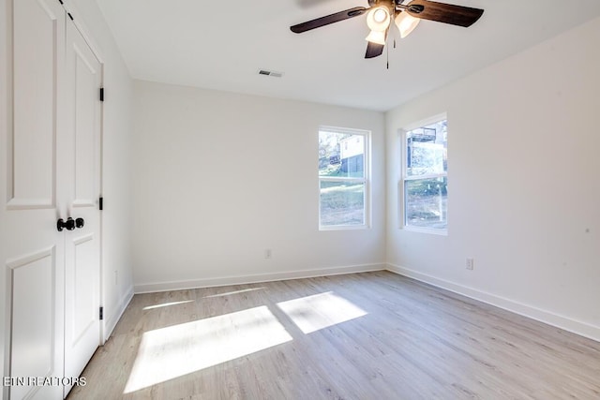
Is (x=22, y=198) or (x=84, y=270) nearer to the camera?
(x=22, y=198)

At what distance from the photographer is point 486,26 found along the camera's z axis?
7.61 ft

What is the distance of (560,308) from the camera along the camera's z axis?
2.46 m

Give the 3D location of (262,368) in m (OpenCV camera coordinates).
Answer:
(-0.25, 1.09, 1.86)

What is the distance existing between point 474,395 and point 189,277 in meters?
3.04

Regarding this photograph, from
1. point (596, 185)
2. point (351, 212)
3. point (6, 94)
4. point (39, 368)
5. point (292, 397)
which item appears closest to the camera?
point (6, 94)

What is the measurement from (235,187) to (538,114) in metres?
3.27

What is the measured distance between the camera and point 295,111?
4066 millimetres

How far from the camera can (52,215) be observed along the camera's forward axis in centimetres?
142

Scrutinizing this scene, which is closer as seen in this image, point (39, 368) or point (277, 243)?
point (39, 368)

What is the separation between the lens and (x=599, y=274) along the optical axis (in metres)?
2.23

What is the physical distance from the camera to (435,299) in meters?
3.16

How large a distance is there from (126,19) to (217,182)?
6.16ft

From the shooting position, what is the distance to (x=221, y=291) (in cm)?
341

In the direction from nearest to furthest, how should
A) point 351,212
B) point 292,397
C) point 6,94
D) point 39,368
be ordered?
point 6,94 → point 39,368 → point 292,397 → point 351,212

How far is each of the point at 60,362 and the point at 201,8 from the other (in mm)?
2410

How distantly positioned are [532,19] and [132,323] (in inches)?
163

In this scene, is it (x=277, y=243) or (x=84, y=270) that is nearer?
(x=84, y=270)

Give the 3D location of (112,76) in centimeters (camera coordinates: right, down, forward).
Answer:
(-161, -106, 248)

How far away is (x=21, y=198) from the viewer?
1174 mm

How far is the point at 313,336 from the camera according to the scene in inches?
90.7

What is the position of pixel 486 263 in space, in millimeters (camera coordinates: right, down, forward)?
(1974, 676, 3061)

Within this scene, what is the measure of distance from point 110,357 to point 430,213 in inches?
145
